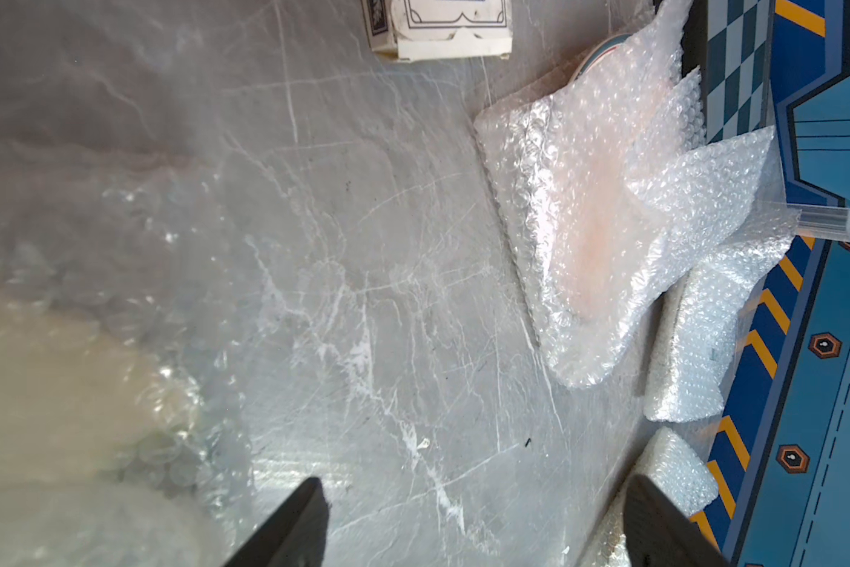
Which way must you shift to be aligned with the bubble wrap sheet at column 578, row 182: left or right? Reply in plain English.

Compared with the jaws, the bubble wrap sheet at column 578, row 182 is off to the right.

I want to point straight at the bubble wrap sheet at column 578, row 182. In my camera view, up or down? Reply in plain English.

Seen from the hand camera, aiming at the bubble wrap sheet at column 578, row 182 calls for a shift up.

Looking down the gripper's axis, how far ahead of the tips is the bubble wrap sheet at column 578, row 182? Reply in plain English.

Along the tool axis, the bubble wrap sheet at column 578, row 182 sits beyond the tool tip by 14.3 cm.

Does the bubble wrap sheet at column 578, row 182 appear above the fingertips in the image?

Yes.

